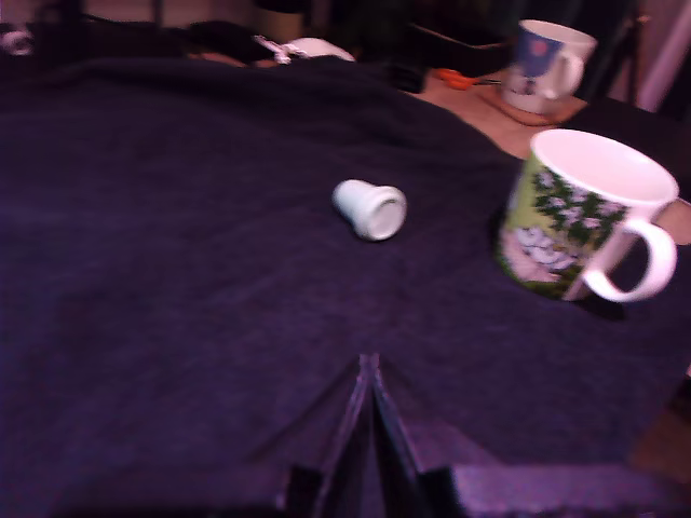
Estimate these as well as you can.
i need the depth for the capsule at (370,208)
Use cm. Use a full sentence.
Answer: Relative to the camera, the capsule at (370,208) sits at a depth of 30.0 cm.
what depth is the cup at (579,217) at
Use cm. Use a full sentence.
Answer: The range from the camera to the cup at (579,217) is 26.7 cm.
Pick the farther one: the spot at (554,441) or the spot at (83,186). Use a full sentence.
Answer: For the spot at (554,441) versus the spot at (83,186), the deeper object is the spot at (83,186).
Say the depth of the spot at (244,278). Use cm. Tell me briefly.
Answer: The depth of the spot at (244,278) is 26.9 cm.
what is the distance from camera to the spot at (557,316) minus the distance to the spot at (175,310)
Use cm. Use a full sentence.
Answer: From the viewpoint, the spot at (557,316) is farther than the spot at (175,310) by approximately 4.6 cm.
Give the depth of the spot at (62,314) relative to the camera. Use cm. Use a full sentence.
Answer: The distance from the camera to the spot at (62,314) is 23.0 cm.
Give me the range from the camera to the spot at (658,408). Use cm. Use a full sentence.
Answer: The camera sees the spot at (658,408) at a depth of 24.6 cm.
